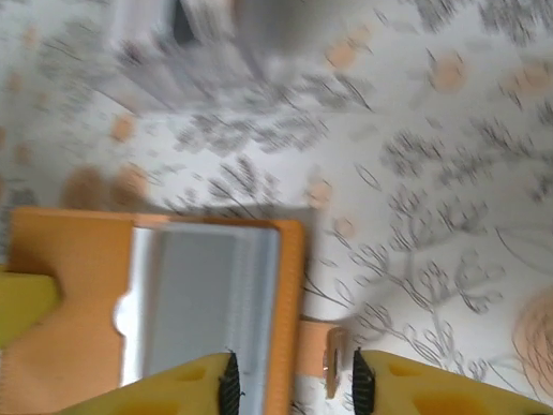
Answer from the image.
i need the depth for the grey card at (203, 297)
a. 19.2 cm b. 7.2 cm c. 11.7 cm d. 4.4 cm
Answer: a
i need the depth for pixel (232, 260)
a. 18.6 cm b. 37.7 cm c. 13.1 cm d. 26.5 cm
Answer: a
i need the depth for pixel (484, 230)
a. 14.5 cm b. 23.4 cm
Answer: a
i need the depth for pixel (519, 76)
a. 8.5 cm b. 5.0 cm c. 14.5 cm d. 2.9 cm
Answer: c
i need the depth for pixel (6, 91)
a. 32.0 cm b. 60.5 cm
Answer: a
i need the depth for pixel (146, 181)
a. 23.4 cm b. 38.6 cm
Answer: a
